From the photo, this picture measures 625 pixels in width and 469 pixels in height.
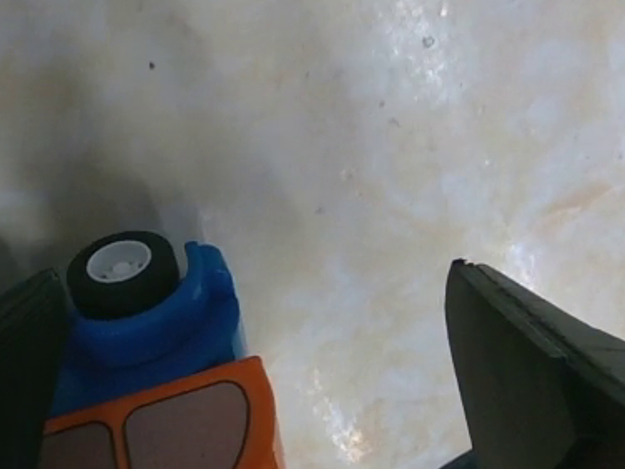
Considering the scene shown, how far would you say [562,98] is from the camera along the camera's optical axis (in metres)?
0.208

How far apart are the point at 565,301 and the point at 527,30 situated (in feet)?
0.298

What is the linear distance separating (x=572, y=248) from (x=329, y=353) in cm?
8.3

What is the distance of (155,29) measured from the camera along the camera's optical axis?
0.164 meters

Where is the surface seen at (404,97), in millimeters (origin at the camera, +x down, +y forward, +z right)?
(-37, 192, 24)

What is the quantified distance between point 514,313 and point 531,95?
0.348 ft

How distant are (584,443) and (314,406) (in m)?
0.139

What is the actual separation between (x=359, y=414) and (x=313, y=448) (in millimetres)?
18

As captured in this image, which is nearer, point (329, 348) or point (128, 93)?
point (128, 93)

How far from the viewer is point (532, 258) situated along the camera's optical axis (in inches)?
8.94

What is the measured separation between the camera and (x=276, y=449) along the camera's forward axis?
0.430 ft

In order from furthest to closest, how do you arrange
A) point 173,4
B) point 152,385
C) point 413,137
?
point 413,137
point 173,4
point 152,385

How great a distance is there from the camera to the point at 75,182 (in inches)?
6.80

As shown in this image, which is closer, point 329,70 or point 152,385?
point 152,385

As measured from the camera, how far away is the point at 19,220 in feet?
0.563

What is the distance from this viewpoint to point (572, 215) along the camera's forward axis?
0.225 meters

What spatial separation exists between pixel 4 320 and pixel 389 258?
0.402 ft

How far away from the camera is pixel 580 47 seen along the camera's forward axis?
20.3cm

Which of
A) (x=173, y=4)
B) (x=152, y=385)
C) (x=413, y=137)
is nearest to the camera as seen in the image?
(x=152, y=385)

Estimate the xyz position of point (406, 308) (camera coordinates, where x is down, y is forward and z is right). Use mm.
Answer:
(22, 219, 28)

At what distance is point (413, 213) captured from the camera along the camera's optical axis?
207 mm

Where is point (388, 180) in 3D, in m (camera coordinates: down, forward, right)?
(-0.015, 0.200, 0.020)

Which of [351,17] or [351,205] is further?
[351,205]
